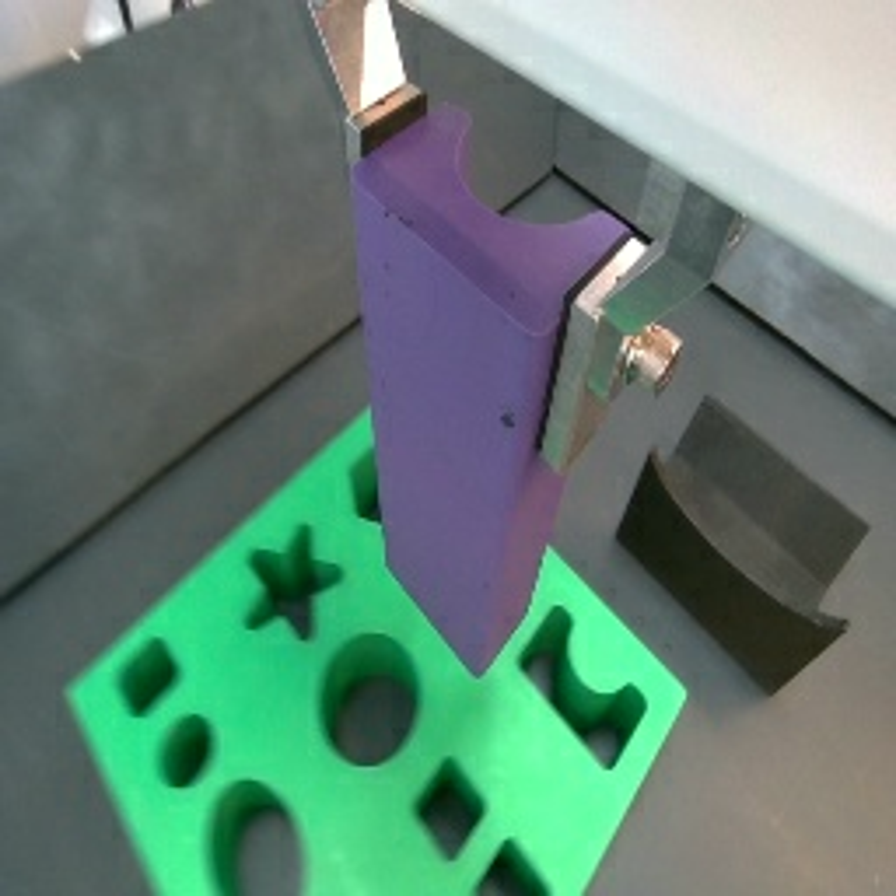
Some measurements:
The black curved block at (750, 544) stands 6 cm high.
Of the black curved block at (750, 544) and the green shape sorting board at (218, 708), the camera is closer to the green shape sorting board.
